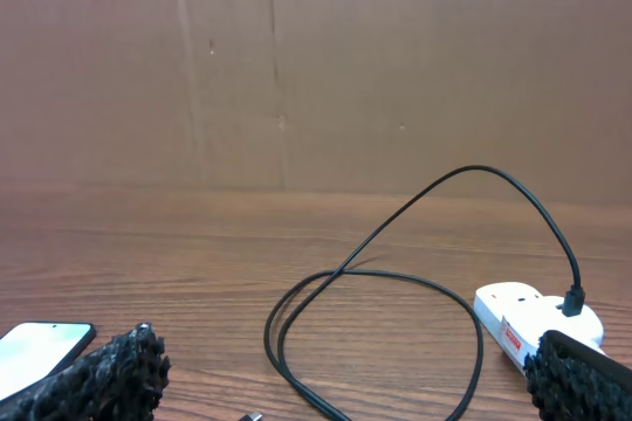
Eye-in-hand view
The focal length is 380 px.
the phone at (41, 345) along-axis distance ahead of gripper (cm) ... 17.2
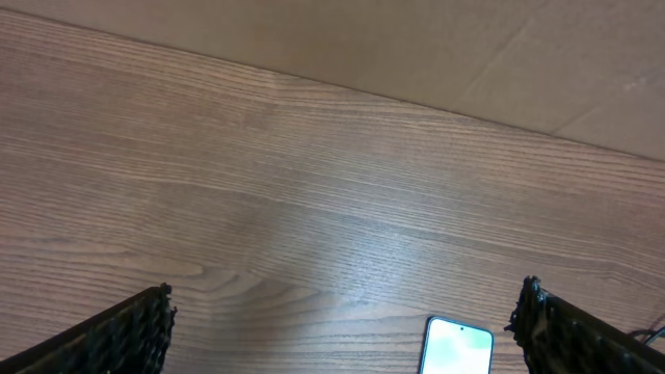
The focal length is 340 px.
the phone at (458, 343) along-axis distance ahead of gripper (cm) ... 18.8
